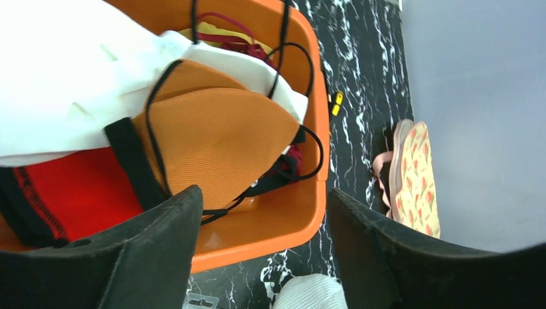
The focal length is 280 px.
Operator: Who is nearer to the camera, the spot at column 301, row 214 or the spot at column 227, row 60?
Robot: That would be the spot at column 227, row 60.
Operator: Order the spot at column 193, row 152 and the spot at column 487, row 212 by distance to the camera: which is closest?
Robot: The spot at column 193, row 152 is nearer.
Operator: Compute the depth of the spot at column 212, row 80 in camera coordinates. [m]
Robot: Estimated at 0.214 metres.
Operator: The spot at column 151, row 202 — depth? [m]
Robot: Roughly 0.230 metres.
Operator: the depth at the spot at column 358, row 229? [m]
Robot: 0.093 metres or so.
